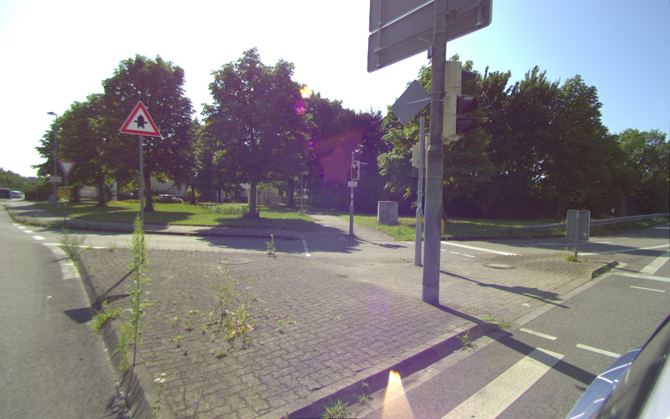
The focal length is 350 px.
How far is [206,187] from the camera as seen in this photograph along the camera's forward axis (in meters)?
41.7

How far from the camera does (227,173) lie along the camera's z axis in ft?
70.3

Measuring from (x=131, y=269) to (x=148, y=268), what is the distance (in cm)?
31

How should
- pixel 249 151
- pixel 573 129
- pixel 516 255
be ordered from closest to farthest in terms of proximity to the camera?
pixel 516 255 < pixel 249 151 < pixel 573 129

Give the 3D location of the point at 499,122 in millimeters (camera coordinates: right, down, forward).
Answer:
(13139, -6237, 26936)

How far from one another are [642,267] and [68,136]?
4124 cm

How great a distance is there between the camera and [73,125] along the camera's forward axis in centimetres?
3096

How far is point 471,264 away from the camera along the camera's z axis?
8.50m

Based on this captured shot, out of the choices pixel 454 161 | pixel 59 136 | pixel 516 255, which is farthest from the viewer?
pixel 59 136

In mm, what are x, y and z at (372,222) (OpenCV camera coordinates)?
(2454, 965, 20358)

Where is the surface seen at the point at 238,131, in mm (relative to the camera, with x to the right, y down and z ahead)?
(-5060, -3923, 19109)

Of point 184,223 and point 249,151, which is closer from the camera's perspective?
point 184,223

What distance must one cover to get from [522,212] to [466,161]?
45.4 feet

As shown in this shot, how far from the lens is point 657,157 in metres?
40.3

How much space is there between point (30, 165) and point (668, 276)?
51601 mm

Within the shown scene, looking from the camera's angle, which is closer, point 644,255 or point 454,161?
point 644,255

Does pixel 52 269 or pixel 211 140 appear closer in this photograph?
pixel 52 269

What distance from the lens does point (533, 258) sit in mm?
9132

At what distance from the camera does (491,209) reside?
103ft

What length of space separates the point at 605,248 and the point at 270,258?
440 inches

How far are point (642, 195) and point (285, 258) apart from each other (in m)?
52.6

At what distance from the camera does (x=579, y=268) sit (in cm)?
758

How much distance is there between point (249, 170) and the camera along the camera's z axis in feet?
62.4
